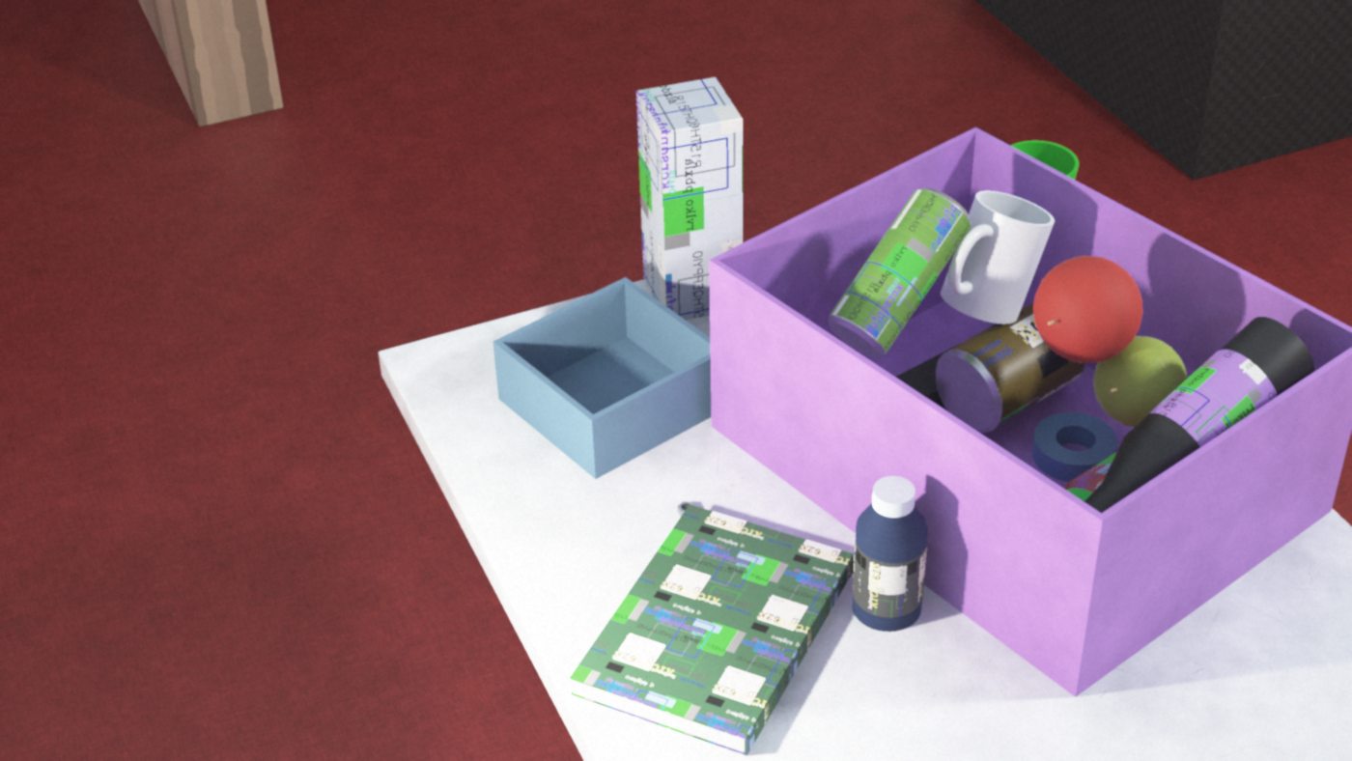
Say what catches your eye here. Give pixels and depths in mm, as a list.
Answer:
- bin [605, 371]: 1704 mm
- mug [997, 257]: 1574 mm

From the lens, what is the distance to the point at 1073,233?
1.64 meters

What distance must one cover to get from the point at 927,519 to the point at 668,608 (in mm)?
203

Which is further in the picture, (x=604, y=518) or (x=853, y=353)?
(x=604, y=518)

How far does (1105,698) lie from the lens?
1400mm

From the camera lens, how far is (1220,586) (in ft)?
4.84

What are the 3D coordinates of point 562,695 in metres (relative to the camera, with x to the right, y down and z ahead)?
(-0.082, 0.227, 1.415)

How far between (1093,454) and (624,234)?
5.343ft

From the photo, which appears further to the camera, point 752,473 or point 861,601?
point 752,473

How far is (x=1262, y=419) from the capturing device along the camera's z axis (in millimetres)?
1383

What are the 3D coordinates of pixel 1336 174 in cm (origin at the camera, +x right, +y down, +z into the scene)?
(107.8, -33.7, 321.3)

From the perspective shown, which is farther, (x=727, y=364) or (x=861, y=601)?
(x=727, y=364)

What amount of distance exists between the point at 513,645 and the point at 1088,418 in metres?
1.02

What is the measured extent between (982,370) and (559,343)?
1.196 feet

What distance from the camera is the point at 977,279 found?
1585 mm

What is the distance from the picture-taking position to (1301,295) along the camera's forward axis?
2953 millimetres

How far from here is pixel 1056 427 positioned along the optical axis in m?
1.60

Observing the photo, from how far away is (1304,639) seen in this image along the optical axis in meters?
1.44
